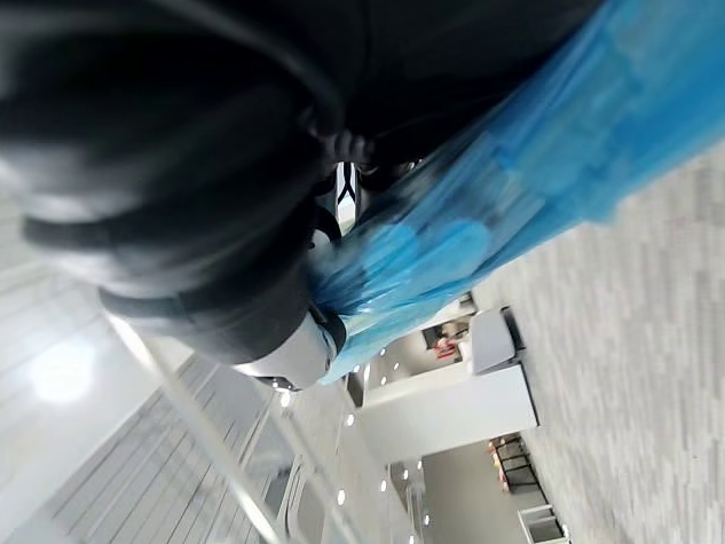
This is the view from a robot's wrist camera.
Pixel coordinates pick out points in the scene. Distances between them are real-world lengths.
The spot at pixel (622, 170) and the spot at pixel (430, 219) are 3.6 cm apart.
Measured from the camera, the spot at pixel (430, 219) is 8.0 cm away.
The depth at the spot at pixel (430, 50) is 5.0 cm.
In the comparison between the spot at pixel (550, 140) and the spot at pixel (622, 170), the closer to the camera is the spot at pixel (622, 170).
The range from the camera to the spot at pixel (435, 178) is 7.5 cm.
